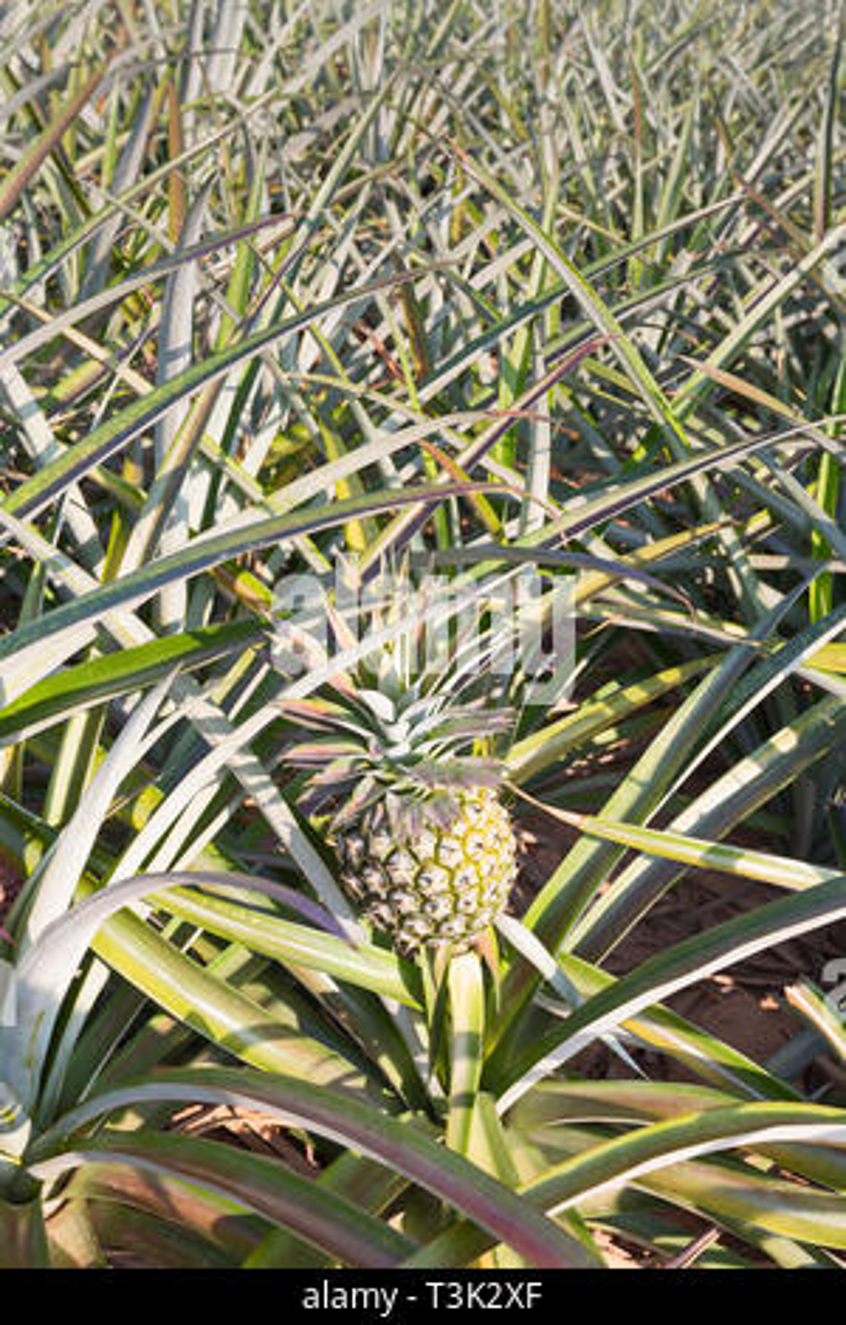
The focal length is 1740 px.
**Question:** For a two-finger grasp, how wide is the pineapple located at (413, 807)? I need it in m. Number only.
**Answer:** 0.122

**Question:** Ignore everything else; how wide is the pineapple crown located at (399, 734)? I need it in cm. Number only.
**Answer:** 15.4

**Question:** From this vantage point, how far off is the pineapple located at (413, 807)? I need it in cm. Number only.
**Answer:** 120.2

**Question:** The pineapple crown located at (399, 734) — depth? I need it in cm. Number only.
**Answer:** 120.3

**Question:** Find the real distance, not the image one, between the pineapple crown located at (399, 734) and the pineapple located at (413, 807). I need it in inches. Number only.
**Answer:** 2.0

